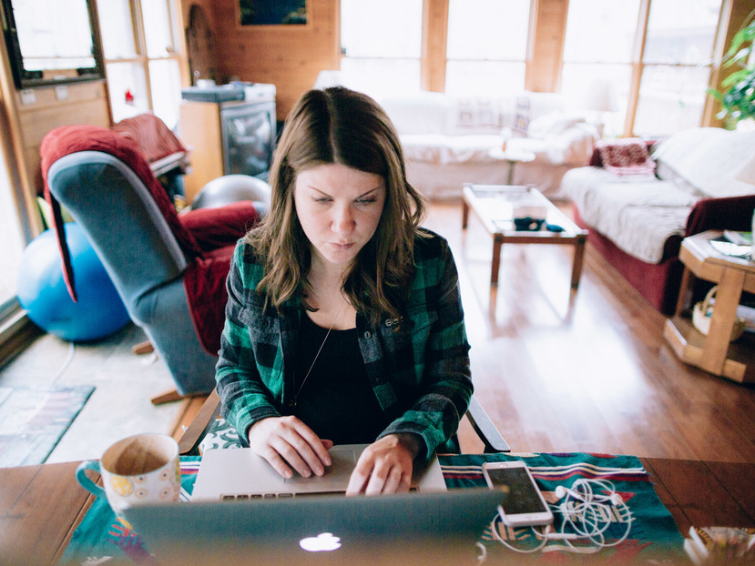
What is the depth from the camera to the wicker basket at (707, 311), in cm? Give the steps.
Opposite edges: (705, 295), (738, 338)
True size across the line of sight: about 25.7 cm
Size in pixels = sqrt((738 - 705)^2 + (338 - 295)^2) = 54 px
Focal length: about 570 px
Depth = focal length * true size / size in pixels = 570 * 25.7 / 54 = 271.3 cm
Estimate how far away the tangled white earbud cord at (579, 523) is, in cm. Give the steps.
Opposite edges: (499, 543), (624, 502)
True size across the line of sight: about 17.4 cm
Size in pixels = sqrt((624 - 499)^2 + (543 - 502)^2) = 132 px
Depth = focal length * true size / size in pixels = 570 * 17.4 / 132 = 75.1 cm
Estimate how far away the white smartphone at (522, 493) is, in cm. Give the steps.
Opposite edges: (482, 464), (551, 523)
True size across the line of sight: about 12.3 cm
Size in pixels = sqrt((551 - 482)^2 + (523 - 464)^2) = 91 px
Depth = focal length * true size / size in pixels = 570 * 12.3 / 91 = 77.0 cm
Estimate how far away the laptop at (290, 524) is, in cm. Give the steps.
Opposite edges: (135, 532), (496, 515)
True size across the line of sight: about 28.5 cm
Size in pixels = sqrt((496 - 135)^2 + (532 - 515)^2) = 361 px
Depth = focal length * true size / size in pixels = 570 * 28.5 / 361 = 45.0 cm
